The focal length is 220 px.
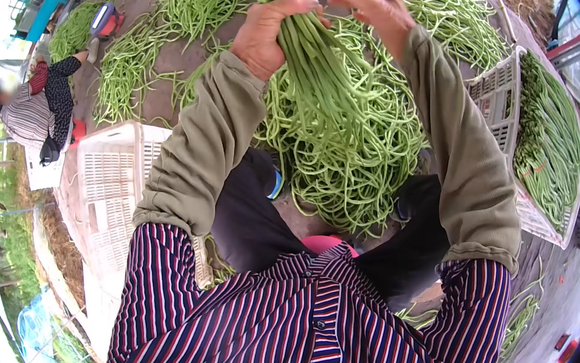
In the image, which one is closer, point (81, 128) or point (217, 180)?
point (217, 180)

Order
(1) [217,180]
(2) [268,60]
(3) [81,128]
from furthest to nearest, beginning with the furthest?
(3) [81,128] > (1) [217,180] > (2) [268,60]

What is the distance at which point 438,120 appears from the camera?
19.3 cm

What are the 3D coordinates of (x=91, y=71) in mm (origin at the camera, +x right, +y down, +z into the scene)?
(-1366, -749, 929)

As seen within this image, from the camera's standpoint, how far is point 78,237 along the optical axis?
1.18 metres

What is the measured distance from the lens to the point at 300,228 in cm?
72.6

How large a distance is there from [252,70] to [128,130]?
45.9cm

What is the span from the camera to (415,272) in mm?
295

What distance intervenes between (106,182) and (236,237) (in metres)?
0.73

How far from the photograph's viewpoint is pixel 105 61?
0.88 meters

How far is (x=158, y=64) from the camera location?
78.3 cm

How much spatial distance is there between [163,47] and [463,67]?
1.29 metres

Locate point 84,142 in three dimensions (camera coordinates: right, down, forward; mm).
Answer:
(-744, -134, 542)

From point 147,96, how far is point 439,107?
106.9 centimetres

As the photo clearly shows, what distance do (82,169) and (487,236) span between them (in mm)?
1054

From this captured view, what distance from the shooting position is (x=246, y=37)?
19.3 cm

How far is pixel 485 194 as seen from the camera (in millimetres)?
165

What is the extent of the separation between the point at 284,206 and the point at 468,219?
1.961ft

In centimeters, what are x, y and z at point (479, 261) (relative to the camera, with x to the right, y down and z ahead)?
(18.5, 8.0, 14.8)

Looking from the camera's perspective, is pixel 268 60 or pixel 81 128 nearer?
pixel 268 60

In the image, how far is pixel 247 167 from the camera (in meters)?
0.37

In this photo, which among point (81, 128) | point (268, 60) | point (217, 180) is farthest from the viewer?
point (81, 128)
